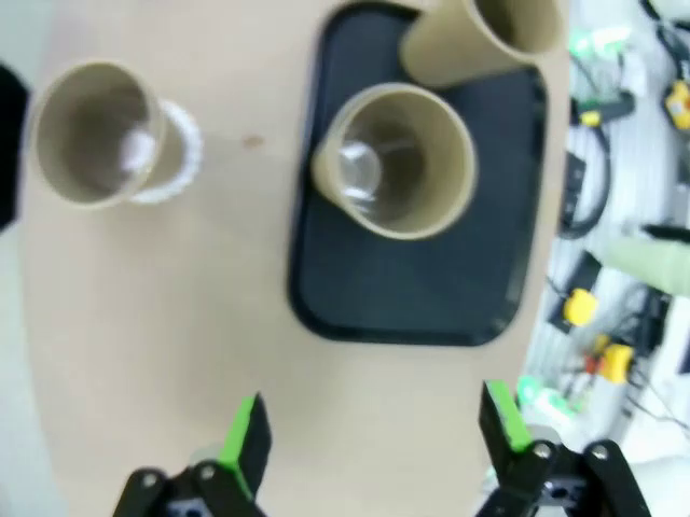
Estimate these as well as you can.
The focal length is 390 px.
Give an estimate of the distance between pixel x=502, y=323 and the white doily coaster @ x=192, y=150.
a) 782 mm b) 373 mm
b

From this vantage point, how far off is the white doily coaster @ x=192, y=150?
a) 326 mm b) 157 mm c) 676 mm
a

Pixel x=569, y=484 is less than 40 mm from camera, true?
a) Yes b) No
b

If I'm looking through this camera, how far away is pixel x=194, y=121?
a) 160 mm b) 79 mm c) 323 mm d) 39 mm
c

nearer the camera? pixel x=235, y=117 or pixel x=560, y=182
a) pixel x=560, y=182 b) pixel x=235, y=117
b

